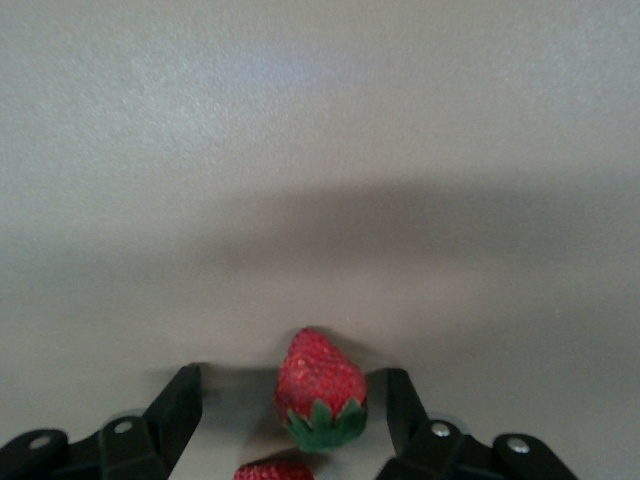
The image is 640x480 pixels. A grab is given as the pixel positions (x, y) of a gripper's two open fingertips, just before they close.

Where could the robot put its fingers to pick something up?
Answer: [[249, 376], [395, 386]]

